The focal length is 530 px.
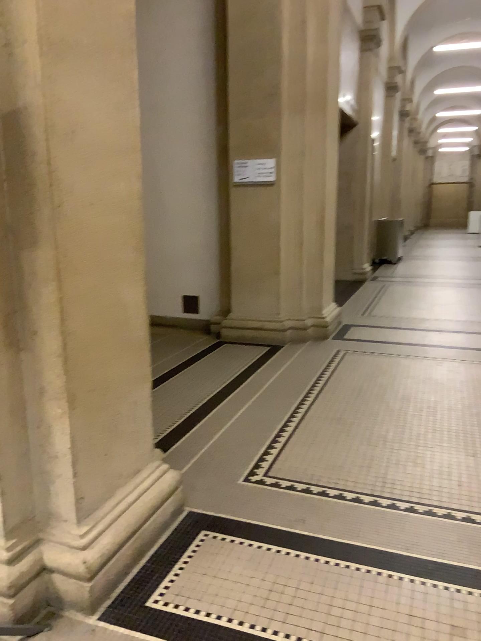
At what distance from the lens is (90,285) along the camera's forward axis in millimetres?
1854

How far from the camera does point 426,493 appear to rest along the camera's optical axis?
8.46ft

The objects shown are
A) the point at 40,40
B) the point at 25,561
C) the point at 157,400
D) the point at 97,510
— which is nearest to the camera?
the point at 40,40

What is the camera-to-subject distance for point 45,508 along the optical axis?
1.92m

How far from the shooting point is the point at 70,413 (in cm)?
182

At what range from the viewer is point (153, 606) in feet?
6.12

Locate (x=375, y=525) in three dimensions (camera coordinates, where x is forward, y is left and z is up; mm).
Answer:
(2328, -585, -903)

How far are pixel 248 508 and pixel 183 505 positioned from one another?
30cm

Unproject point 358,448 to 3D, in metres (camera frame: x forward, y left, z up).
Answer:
(3.06, -0.67, -0.74)

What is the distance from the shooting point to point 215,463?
9.51ft

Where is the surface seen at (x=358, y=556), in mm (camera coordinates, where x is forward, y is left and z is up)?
(2129, -465, -945)

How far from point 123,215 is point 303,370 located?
111 inches

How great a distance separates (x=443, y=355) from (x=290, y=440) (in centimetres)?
236

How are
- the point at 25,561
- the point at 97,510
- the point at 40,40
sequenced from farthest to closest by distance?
the point at 97,510 → the point at 25,561 → the point at 40,40

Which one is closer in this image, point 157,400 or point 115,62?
point 115,62

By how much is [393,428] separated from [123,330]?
1.98 meters

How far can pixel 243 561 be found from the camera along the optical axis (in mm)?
2109

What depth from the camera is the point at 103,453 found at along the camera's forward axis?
6.55ft

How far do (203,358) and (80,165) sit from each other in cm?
335

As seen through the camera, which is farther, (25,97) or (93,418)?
(93,418)

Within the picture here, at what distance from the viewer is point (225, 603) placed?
1880 millimetres

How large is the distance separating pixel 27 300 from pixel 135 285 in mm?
472

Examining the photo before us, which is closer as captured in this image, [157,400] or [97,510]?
[97,510]
